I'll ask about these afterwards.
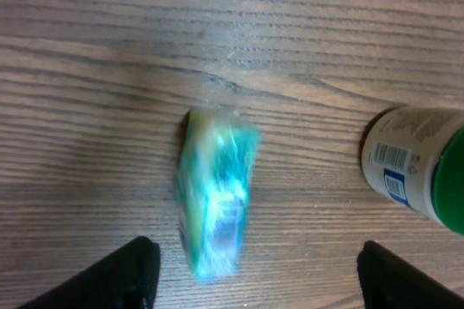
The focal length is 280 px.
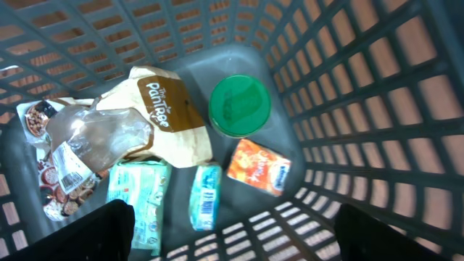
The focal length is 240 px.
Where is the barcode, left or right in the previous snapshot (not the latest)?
Right
